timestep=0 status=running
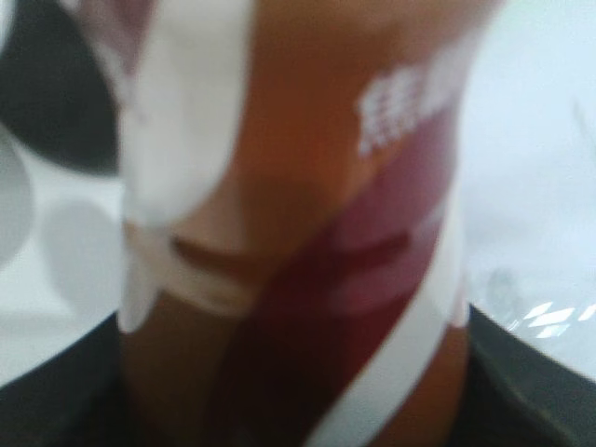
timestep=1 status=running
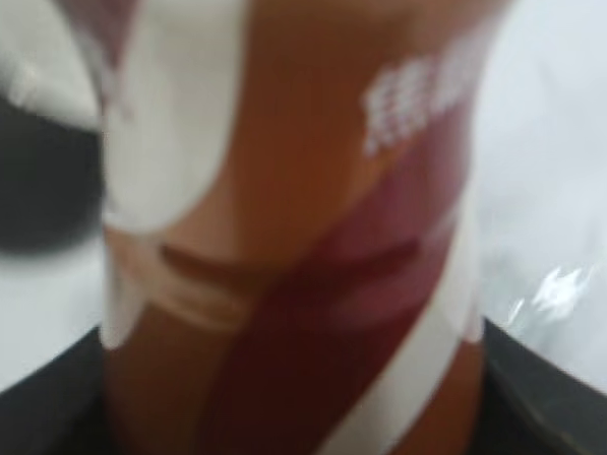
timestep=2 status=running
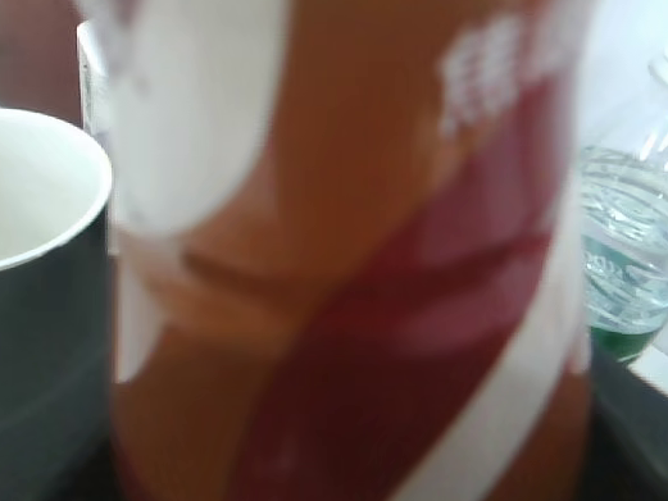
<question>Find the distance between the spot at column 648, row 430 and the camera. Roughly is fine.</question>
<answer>7 centimeters.</answer>
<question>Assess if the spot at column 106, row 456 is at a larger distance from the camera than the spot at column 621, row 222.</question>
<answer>No.</answer>
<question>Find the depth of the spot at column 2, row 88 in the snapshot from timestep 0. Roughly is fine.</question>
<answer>15 centimeters.</answer>
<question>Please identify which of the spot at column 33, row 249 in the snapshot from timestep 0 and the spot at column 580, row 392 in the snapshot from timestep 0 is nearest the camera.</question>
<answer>The spot at column 580, row 392 in the snapshot from timestep 0.</answer>
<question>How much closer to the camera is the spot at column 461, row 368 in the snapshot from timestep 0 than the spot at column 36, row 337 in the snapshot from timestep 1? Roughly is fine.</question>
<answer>10 centimeters.</answer>
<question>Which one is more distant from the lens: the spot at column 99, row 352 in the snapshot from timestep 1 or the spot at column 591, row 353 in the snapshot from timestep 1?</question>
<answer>The spot at column 591, row 353 in the snapshot from timestep 1.</answer>
